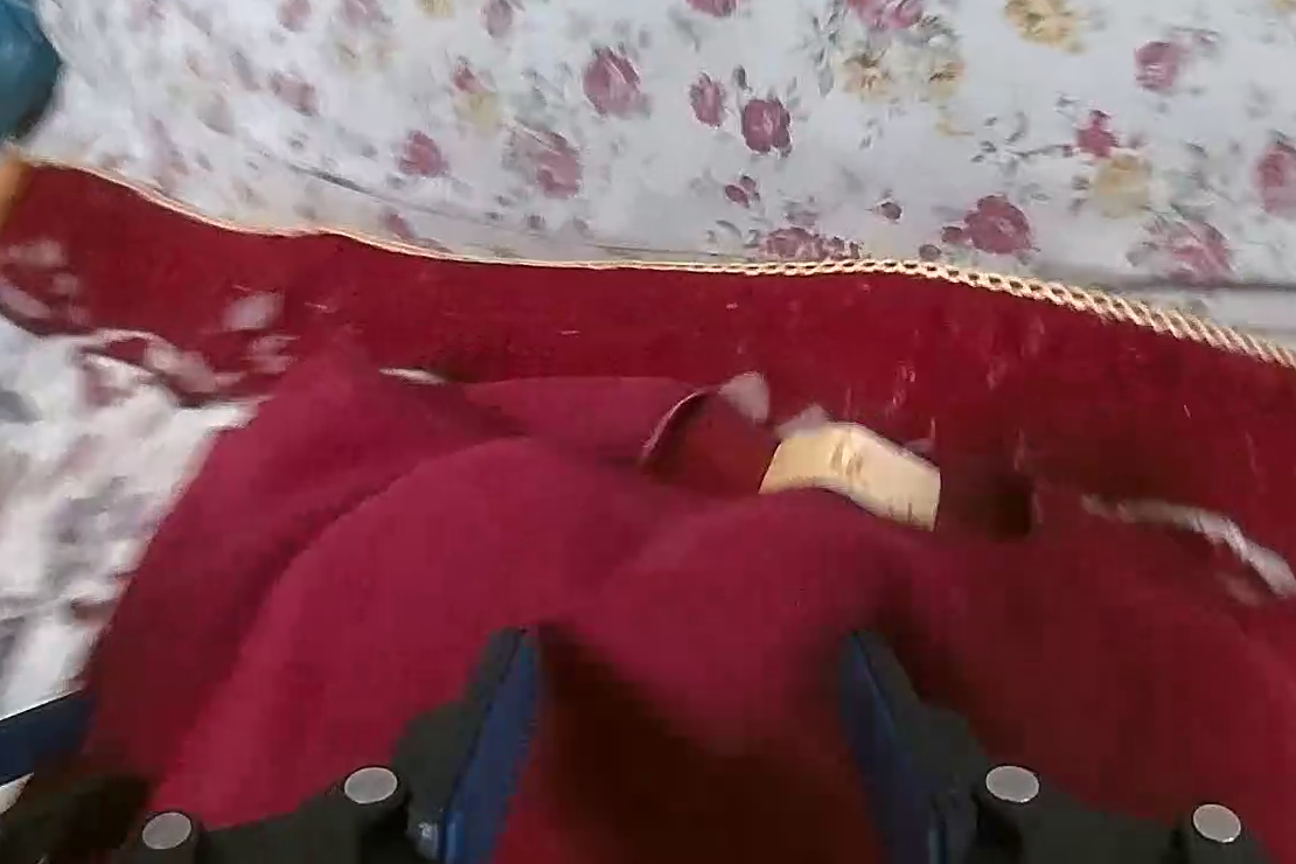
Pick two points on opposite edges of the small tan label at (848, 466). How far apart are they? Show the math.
Actual span: about 4.5 cm
Endpoints: (776, 451), (940, 487)
Apparent span = sqrt((940 - 776)^2 + (487 - 451)^2) = 168 px
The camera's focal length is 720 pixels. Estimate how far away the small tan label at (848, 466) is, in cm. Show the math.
Distance from the camera = focal length * actual span / apparent span = 720 * 4.5 / 168 = 19.3 cm
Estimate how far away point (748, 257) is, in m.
0.28
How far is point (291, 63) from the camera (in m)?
0.32
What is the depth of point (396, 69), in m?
0.29
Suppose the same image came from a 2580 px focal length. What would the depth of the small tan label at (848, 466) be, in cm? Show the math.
Distance from the camera = focal length * actual span / apparent span = 2580 * 4.5 / 168 = 69.1 cm
